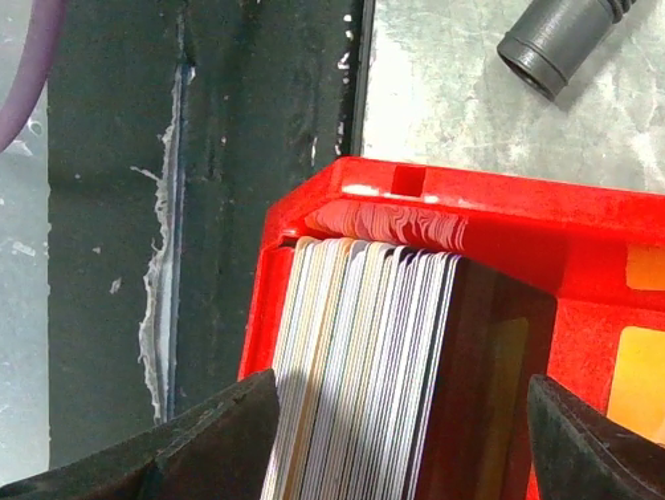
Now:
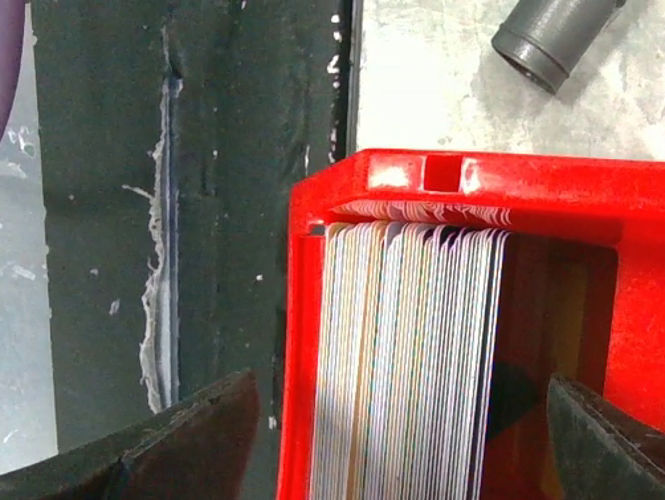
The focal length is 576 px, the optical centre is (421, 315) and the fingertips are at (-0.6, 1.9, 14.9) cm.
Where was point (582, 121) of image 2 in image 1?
[576, 126]
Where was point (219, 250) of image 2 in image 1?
[222, 233]
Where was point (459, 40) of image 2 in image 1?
[465, 45]
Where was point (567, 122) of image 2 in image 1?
[563, 127]
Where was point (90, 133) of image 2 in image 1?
[100, 115]
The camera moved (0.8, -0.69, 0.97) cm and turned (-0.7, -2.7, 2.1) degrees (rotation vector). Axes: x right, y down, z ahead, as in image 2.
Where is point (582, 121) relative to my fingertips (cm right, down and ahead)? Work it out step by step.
In image 1: (576, 126)
Lens distortion: small
With the camera's turn undone = (576, 126) rotated by (0.7, 2.7, -2.1) degrees = (599, 109)
Disparity in x = 599 - 582 = 17 px
Pixels from centre = 599 - 421 = 178 px
Depth = (focal length × move right - pixels from centre × move ahead) / disparity = (576 × 0.8 - 178 × 0.97) / 17 = (460.8 - 172.66) / 17 = 288.14 / 17 = 16.9 cm
Right of the camera = (x - centre x) × depth / focal length = (582 - 421) × 16.9 / 576 = 4.7 cm
Down from the camera = (y - centre y) × depth / focal length = (121 - 315) × 16.9 / 576 = -5.7 cm
From the fingertips = (right, down, depth) - fingertips = (4.7, -5.7, 16.9) - (-0.6, 1.9, 14.9) = (5.3, -7.6, 2.0) cm
Is that point where the fingertips would close? no
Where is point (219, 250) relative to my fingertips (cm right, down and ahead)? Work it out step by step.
In image 1: (222, 233)
Lens distortion: small
With the camera's turn undone = (222, 233) rotated by (0.7, 2.7, -2.1) degrees = (249, 234)
Disparity in x = 249 - 219 = 30 px
Pixels from centre = 249 - 421 = -172 px
Depth = (focal length × move right - pixels from centre × move ahead) / disparity = (576 × 0.8 - (-172) × 0.97) / 30 = (460.8 - (-166.84)) / 30 = 627.64 / 30 = 20.9 cm
Right of the camera = (x - centre x) × depth / focal length = (219 - 421) × 20.9 / 576 = -7.3 cm
Down from the camera = (y - centre y) × depth / focal length = (250 - 315) × 20.9 / 576 = -2.4 cm
From the fingertips = (right, down, depth) - fingertips = (-7.3, -2.4, 20.9) - (-0.6, 1.9, 14.9) = (-6.7, -4.3, 6.0) cm
Is that point where the fingertips would close? no
